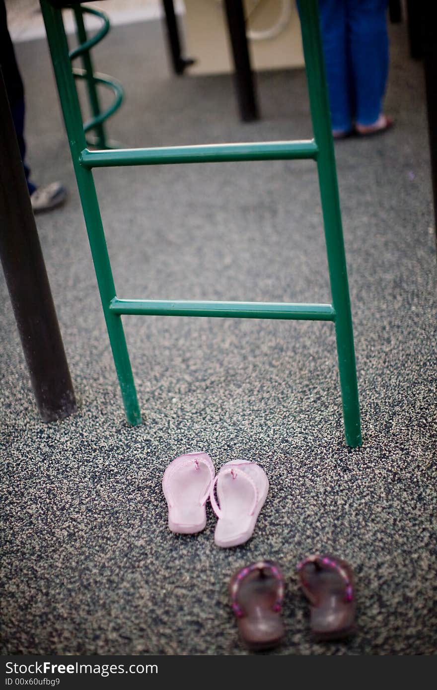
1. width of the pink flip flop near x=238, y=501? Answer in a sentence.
From the image, the width of the pink flip flop near x=238, y=501 is estimated at 0.10 metres.
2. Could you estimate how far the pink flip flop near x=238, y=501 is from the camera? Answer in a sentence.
The pink flip flop near x=238, y=501 sits 1.88 metres from the camera.
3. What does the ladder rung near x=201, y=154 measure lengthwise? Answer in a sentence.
From one end to the other, the ladder rung near x=201, y=154 is roughly 0.41 metres.
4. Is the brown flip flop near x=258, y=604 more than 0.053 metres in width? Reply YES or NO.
YES
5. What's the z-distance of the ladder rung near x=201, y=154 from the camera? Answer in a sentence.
Seen from the camera, the ladder rung near x=201, y=154 lies at a depth of 1.77 metres.
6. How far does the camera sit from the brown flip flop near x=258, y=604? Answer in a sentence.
In this image, the depth of the brown flip flop near x=258, y=604 is roughly 1.67 metres.
